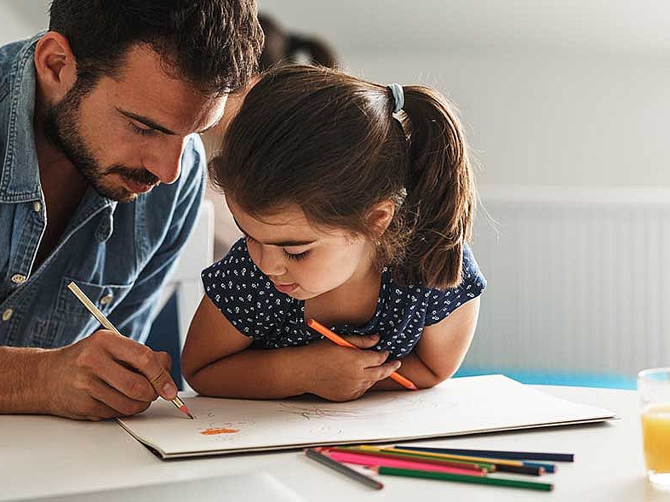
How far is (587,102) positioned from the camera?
3.49m

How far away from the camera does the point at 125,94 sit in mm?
1211

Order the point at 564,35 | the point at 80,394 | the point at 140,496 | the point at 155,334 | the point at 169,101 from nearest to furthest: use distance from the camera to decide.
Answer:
1. the point at 140,496
2. the point at 80,394
3. the point at 169,101
4. the point at 155,334
5. the point at 564,35

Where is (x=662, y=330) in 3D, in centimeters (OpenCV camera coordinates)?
(119, 29, 340)

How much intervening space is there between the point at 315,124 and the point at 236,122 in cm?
10

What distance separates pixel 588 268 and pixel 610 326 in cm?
23

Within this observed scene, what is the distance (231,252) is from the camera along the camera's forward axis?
115 cm

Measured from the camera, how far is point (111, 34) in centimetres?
119

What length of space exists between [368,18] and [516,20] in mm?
542

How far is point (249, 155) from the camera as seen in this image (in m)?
1.00

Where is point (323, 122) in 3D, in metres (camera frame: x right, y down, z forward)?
(-0.01, -0.14, 0.99)

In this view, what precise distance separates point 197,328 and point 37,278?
0.31 meters

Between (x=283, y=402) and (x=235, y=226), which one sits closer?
(x=283, y=402)

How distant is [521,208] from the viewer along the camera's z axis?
3.50 meters

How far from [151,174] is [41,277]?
229 mm

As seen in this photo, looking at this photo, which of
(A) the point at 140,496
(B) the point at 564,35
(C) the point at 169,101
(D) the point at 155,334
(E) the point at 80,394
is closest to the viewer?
(A) the point at 140,496

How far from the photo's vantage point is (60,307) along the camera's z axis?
1.34 meters

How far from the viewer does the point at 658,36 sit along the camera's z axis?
3307mm

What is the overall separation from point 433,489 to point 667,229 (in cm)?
289

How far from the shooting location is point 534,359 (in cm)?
351

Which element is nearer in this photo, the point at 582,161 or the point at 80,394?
the point at 80,394

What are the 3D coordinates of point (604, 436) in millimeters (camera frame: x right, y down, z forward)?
(254, 175, 879)

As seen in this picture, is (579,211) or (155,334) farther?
(579,211)
